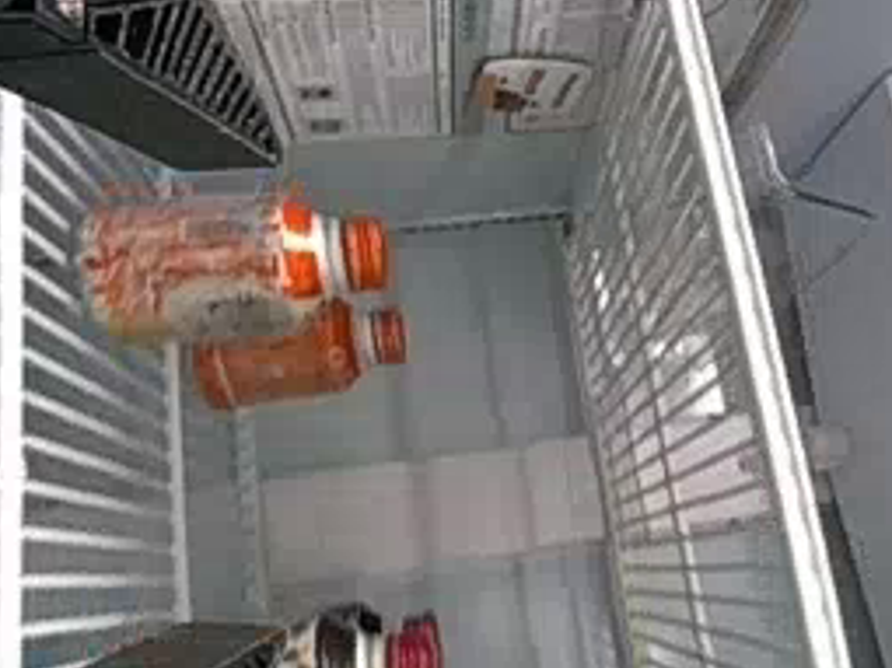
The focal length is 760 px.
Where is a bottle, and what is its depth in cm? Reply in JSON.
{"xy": [309, 365], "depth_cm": 47.1}
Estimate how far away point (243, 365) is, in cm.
46.2
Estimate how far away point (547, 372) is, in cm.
65.7
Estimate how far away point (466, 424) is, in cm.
64.0
